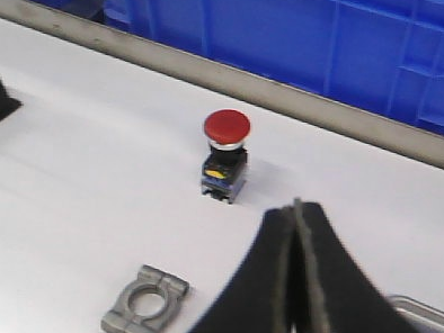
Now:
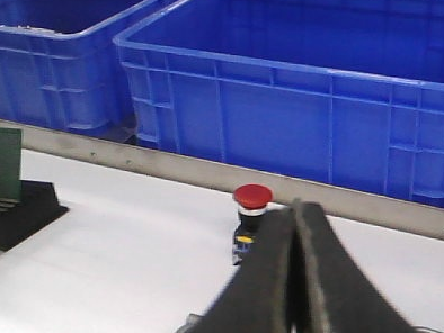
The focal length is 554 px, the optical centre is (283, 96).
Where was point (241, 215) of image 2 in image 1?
[212, 148]
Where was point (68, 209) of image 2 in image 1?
[20, 104]
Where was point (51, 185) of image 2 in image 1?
out of view
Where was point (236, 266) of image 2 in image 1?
[205, 195]
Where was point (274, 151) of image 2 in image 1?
[264, 51]
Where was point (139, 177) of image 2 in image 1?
[109, 59]
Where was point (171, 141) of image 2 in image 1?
[144, 23]
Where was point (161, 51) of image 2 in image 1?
out of view
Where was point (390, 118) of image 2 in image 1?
[407, 35]
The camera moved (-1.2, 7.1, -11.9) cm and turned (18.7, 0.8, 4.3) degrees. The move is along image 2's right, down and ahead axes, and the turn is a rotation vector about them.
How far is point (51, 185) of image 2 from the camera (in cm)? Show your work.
Match in image 1: out of view, so can't triangulate
Estimated depth ~ 61.8 cm
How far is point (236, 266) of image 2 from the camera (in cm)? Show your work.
Match in image 1: (205, 195)
Lens distortion: small
Without the rotation = (205, 195) rotated by (-18.7, -0.8, -4.3) degrees = (203, 408)
Parallax in y = 408 - 266 = 142 px
Pixels from centre = 408 - 96 = 312 px
Depth = (focal length * move down - pixels from centre * move ahead) / parallax = (554 * 7.1 - 312 * (-11.9)) / 142 = (3933.4 - (-3712.8)) / 142 = 7646.2 / 142 = 53.8 cm
